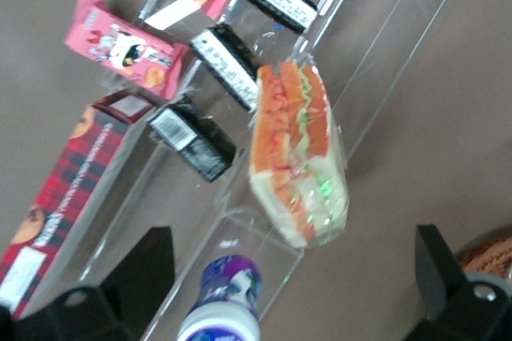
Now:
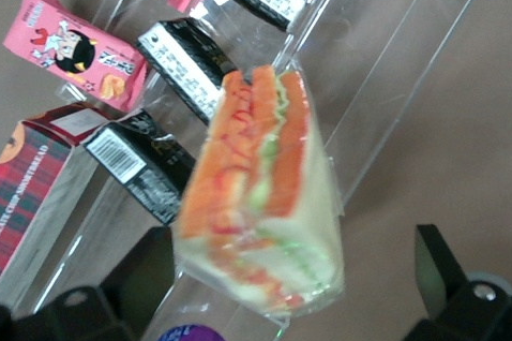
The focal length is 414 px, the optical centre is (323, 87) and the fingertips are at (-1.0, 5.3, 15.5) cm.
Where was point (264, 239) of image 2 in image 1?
[307, 171]
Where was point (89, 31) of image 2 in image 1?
[135, 32]
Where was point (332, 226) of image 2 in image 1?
[342, 174]
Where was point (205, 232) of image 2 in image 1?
[269, 168]
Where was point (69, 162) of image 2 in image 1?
[127, 136]
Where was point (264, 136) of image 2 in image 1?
[298, 110]
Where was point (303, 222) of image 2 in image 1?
[331, 160]
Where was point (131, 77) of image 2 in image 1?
[169, 69]
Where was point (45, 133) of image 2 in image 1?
[109, 113]
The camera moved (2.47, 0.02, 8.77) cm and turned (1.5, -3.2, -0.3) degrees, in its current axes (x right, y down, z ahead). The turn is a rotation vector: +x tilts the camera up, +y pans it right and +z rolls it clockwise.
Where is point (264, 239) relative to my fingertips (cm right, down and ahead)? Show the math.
Same point in image 1: (307, 171)
Lens distortion: small
Corrected for the turn = (307, 171) rotated by (-1.5, 3.2, 0.3) degrees = (330, 182)
Parallax in x = 330 - 264 = 66 px
Pixels from centre = 330 - 323 = 7 px
Depth = (focal length · move right - pixels from centre · move ahead) / parallax = (414 · 2.47 - 7 · 8.77) / 66 = (1022.58 - 61.39) / 66 = 961.19 / 66 = 14.6 cm
Right of the camera = (x - centre x) · depth / focal length = (264 - 323) · 14.6 / 414 = -2.1 cm
Down from the camera = (y - centre y) · depth / focal length = (239 - 87) · 14.6 / 414 = 5.4 cm
Offset = (right, down, depth) - fingertips = (-2.1, 5.4, 14.6) - (-1.0, 5.3, 15.5) = (-1.1, 0.1, -0.9) cm
Would the fingertips close on that exact spot? yes
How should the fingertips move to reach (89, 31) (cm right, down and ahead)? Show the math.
Same point in image 1: (135, 32)
Lens distortion: small
Corrected for the turn = (135, 32) rotated by (-1.5, 3.2, 0.3) degrees = (163, 43)
Parallax in x = 163 - 89 = 74 px
Pixels from centre = 163 - 323 = -160 px
Depth = (focal length · move right - pixels from centre · move ahead) / parallax = (414 · 2.47 - (-160) · 8.77) / 74 = (1022.58 - (-1403.2)) / 74 = 2425.78 / 74 = 32.8 cm
Right of the camera ≈ -18.8 cm
Down from the camera ≈ -4.5 cm
Offset = (right, down, depth) - fingertips = (-18.8, -4.5, 32.8) - (-1.0, 5.3, 15.5) = (-17.8, -9.8, 17.3) cm
Would the fingertips close on that exact spot? no
